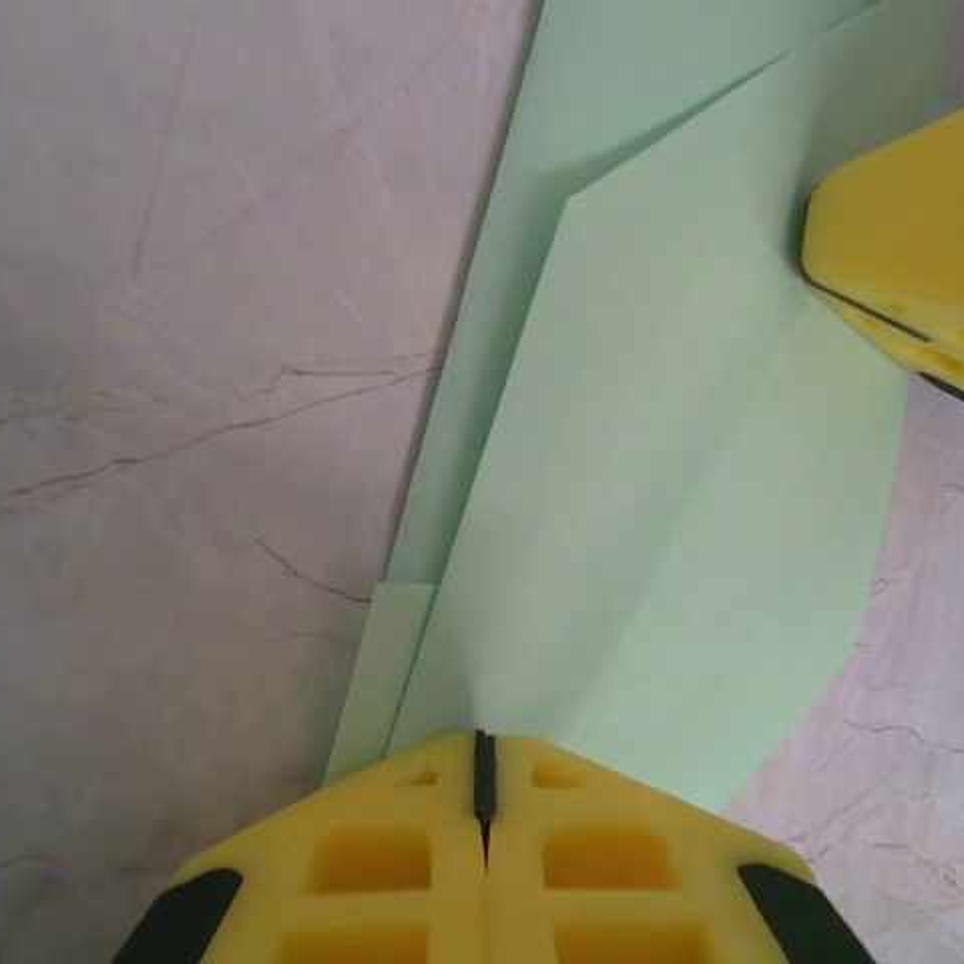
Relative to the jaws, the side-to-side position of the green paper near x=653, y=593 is 2.4 cm right.
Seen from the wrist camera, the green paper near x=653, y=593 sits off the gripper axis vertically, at 1.0 cm up.
